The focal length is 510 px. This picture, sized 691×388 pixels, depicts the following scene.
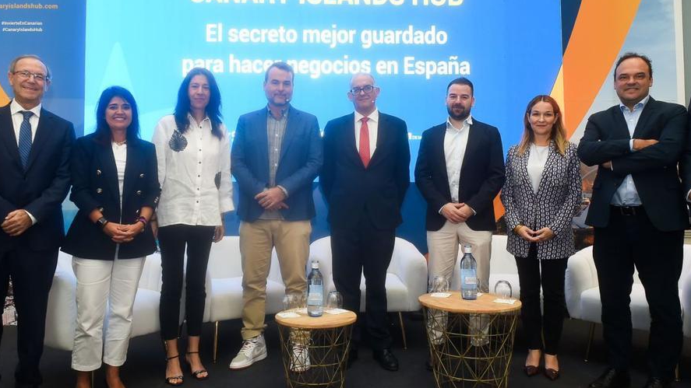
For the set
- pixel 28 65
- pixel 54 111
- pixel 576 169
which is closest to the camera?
pixel 28 65

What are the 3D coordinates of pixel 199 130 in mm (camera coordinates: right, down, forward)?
(-796, -346, 2734)

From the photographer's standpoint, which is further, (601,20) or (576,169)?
(601,20)

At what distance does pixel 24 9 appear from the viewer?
4018mm

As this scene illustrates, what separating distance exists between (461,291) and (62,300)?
2.01m

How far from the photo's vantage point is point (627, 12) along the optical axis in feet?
14.6

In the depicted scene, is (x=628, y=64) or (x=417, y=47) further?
(x=417, y=47)

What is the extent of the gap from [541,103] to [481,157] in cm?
43

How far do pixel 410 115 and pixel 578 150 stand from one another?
5.97 feet

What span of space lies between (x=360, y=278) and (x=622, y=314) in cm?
134

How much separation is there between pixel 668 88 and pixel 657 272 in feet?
9.21

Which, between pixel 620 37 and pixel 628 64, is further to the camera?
pixel 620 37

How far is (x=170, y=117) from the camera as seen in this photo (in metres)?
2.76

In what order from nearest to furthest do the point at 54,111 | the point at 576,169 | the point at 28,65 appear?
the point at 28,65, the point at 576,169, the point at 54,111

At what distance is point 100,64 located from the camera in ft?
13.3

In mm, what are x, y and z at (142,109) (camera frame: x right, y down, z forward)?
(-1647, -684, 4040)

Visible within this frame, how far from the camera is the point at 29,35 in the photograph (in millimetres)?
4022

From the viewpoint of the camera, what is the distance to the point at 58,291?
2443 millimetres

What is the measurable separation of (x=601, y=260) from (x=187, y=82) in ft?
7.56

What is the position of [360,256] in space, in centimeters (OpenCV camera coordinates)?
(8, 37, 294)

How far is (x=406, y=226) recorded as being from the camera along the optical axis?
428 cm

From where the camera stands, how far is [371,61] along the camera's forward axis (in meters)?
4.25

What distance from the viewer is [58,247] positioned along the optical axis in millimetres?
2232
